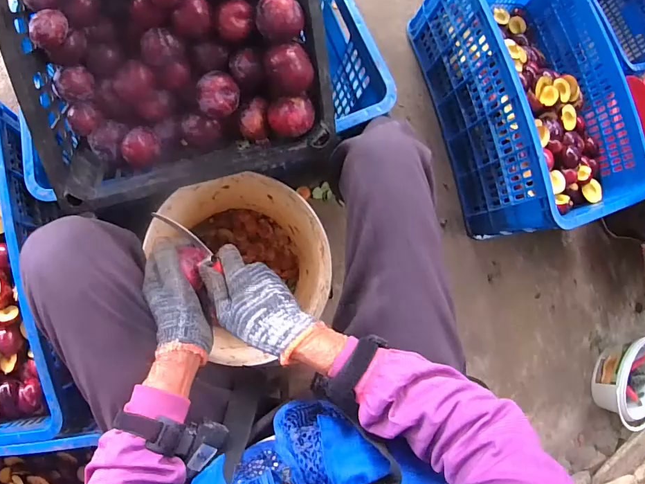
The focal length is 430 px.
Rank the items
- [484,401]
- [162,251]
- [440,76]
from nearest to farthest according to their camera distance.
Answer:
[484,401] → [162,251] → [440,76]

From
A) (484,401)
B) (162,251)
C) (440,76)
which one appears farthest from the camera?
(440,76)

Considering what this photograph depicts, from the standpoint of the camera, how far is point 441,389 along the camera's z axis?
36.0 centimetres

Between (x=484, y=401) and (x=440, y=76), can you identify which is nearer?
(x=484, y=401)

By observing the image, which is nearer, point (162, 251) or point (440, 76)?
point (162, 251)

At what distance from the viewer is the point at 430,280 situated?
0.444m

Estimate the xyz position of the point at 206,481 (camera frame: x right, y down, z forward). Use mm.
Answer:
(-84, 205, 310)

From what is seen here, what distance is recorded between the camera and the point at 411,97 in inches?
36.70

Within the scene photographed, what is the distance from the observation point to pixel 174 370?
377mm

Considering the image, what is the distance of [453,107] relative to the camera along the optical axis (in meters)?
0.865

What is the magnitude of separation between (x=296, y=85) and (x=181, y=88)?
0.470 feet

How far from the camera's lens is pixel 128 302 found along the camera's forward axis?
38.4 cm

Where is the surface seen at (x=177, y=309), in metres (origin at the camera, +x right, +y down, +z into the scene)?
(-0.138, 0.067, 0.389)

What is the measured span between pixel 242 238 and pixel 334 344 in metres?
0.466

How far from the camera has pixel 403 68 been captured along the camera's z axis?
94.3 cm

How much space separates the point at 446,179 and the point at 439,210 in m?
0.070

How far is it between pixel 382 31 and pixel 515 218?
0.562 m

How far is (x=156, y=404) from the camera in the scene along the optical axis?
14.06 inches

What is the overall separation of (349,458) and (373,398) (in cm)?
7.1

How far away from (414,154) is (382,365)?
217mm

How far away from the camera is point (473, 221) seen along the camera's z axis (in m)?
0.904

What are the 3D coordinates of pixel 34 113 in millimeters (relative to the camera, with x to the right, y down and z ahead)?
(-293, -136, 352)
